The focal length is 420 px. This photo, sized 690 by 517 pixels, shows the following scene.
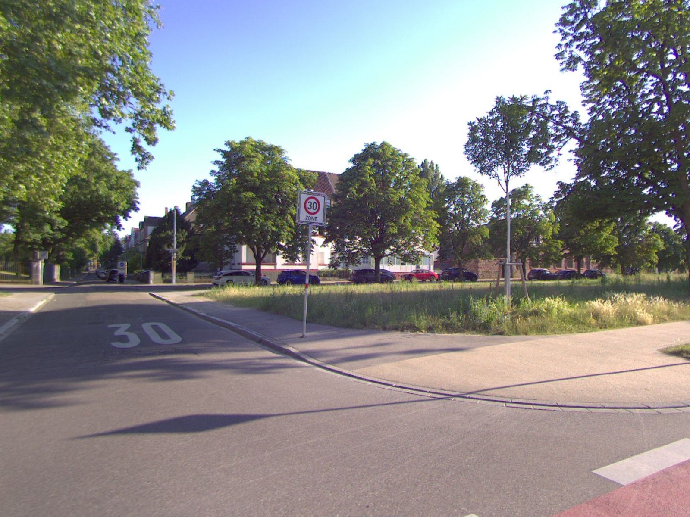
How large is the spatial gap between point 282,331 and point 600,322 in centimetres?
784

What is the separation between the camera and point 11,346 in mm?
8271

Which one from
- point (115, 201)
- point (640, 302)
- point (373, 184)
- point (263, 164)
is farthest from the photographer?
point (115, 201)

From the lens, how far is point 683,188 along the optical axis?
15.7 meters

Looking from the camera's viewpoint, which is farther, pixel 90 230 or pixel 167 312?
pixel 90 230

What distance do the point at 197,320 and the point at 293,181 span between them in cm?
2439

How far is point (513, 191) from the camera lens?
4685 centimetres

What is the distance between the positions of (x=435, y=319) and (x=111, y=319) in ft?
29.5

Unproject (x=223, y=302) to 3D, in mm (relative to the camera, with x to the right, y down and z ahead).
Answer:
(-4876, 1715, 17354)

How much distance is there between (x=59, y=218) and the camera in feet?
136

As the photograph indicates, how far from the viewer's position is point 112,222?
2011 inches

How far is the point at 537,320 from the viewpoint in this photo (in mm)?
9669

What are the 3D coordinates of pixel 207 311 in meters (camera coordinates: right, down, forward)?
(-4.42, 1.64, 13.88)

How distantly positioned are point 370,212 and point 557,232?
25.1m

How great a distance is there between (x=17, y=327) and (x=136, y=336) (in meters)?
3.91

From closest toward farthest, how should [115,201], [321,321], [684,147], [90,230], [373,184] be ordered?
[321,321] → [684,147] → [373,184] → [115,201] → [90,230]

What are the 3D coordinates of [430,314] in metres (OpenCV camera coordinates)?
(2.12, 1.35, 10.46)

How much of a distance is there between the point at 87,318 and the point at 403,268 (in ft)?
152

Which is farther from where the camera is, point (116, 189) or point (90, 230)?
point (90, 230)

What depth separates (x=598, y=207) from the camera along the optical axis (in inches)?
708

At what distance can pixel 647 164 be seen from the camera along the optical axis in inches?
681

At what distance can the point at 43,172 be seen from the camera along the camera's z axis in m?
18.2

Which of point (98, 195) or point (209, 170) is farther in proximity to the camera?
point (98, 195)
